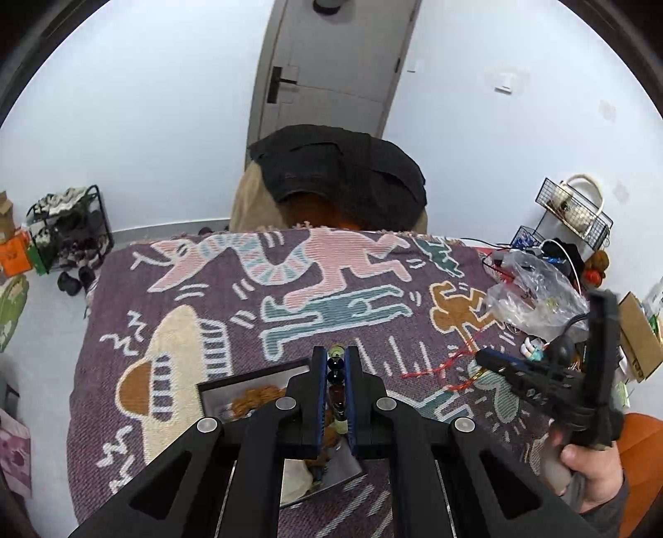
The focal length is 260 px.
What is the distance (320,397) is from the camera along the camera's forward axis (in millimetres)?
83

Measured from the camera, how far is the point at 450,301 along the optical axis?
413 mm

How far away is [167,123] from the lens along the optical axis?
0.983 meters

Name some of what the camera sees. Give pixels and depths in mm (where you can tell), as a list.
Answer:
- cardboard box [636,337]
- blanket [257,315]: 311 mm
- beaded strand [334,368]
- blanket-covered bench [174,315]: 277 mm

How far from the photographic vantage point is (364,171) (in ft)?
1.949

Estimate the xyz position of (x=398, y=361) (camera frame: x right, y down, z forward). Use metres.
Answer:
(0.081, 0.093, 0.305)

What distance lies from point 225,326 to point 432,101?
4.804ft

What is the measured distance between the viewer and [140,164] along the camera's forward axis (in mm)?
1064

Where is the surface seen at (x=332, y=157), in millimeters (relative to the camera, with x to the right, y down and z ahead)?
(-3, -311, 549)

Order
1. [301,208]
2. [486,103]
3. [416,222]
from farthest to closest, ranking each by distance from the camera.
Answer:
1. [486,103]
2. [416,222]
3. [301,208]

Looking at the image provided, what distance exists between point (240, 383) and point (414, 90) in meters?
1.661

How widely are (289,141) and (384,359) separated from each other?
1.711ft

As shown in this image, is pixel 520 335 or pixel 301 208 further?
pixel 301 208

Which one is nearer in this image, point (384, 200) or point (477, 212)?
point (384, 200)

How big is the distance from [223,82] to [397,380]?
1.559 meters

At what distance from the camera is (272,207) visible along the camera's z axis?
1.746ft

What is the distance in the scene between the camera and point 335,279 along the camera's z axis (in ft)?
1.283

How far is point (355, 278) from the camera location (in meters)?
0.403
